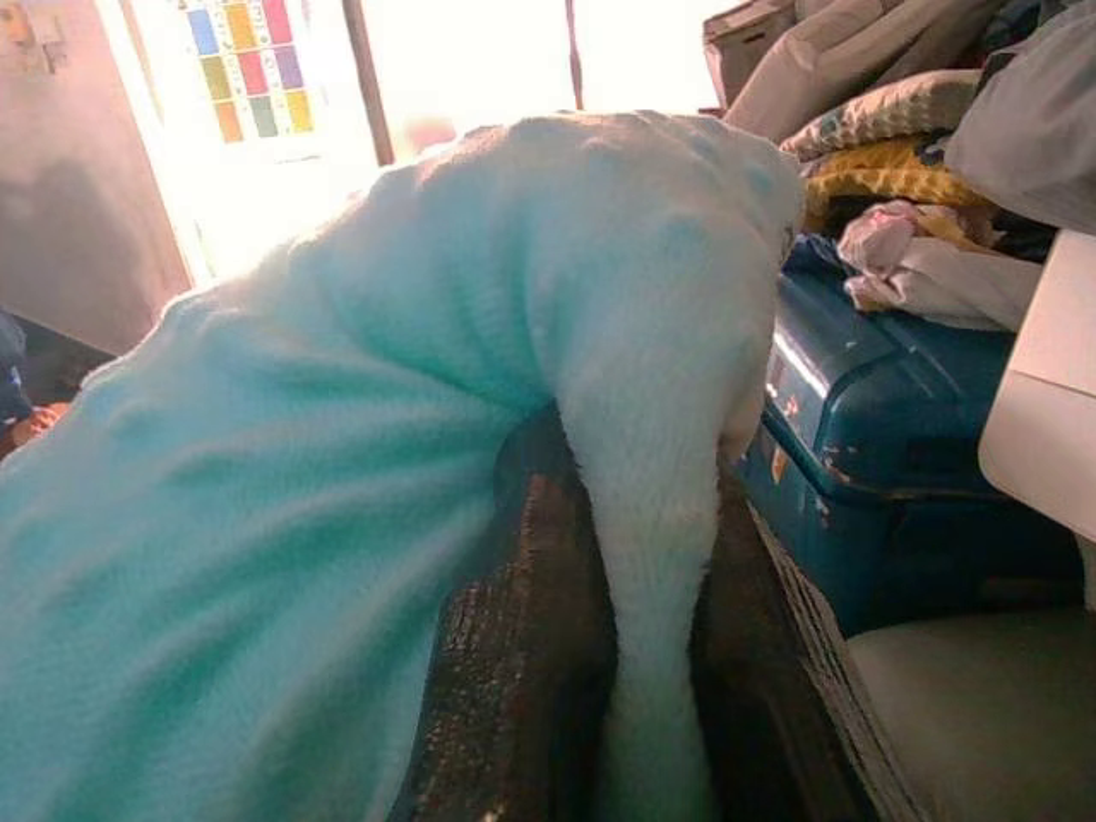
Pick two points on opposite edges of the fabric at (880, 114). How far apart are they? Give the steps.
Actual size ≈ 5.6 cm
Edge pixels: (875, 89), (886, 139)
Apparent size = √((886 - 875)² + (139 - 89)²) = 51 px
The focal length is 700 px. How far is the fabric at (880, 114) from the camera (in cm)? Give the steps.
Depth = focal length · actual size / apparent size = 700 · 5.6 / 51 = 76.9 cm
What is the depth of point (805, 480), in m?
0.67
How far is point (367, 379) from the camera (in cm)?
10.8
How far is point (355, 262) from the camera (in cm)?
11.9
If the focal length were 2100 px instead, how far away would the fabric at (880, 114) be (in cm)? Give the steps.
Depth = focal length · actual size / apparent size = 2100 · 5.6 / 51 = 230.6 cm
